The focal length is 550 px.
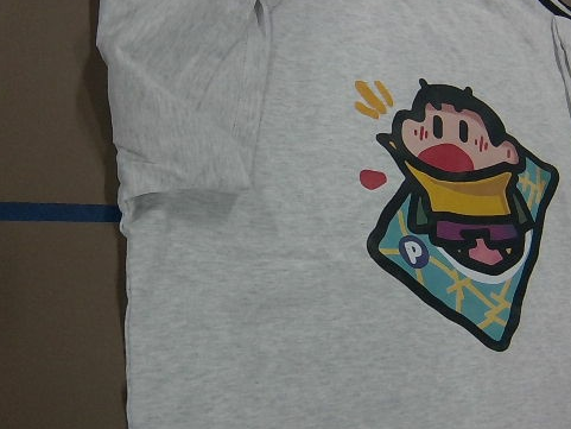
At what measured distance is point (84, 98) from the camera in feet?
1.036

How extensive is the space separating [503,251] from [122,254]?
29.4 cm

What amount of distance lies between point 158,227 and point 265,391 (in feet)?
0.370

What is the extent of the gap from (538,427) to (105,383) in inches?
12.17

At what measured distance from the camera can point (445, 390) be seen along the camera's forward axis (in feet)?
1.237

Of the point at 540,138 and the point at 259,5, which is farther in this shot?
the point at 540,138

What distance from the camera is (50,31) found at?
1.054 feet

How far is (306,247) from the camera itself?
14.09 inches

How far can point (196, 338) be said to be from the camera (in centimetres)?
31.0

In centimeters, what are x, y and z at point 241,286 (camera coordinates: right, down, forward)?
(-2.6, 4.3, 33.1)

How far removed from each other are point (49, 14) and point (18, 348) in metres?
0.194

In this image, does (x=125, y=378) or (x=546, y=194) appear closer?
(x=125, y=378)

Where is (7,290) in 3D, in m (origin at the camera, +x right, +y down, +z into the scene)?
(-0.140, 0.038, 0.274)

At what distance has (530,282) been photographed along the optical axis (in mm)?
443

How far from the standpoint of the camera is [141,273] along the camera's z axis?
1.004ft

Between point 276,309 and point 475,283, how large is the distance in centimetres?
16.7

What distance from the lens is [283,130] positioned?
374 millimetres

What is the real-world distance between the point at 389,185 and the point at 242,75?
13.2 centimetres

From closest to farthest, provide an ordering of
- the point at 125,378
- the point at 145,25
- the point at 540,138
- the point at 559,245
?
the point at 125,378 < the point at 145,25 < the point at 559,245 < the point at 540,138

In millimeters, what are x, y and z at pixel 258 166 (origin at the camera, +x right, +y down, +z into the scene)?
(-18, -31, 356)

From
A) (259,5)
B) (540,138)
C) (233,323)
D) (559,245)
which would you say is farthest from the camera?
(540,138)

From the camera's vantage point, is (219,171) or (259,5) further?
(259,5)

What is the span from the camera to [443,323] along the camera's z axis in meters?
0.392
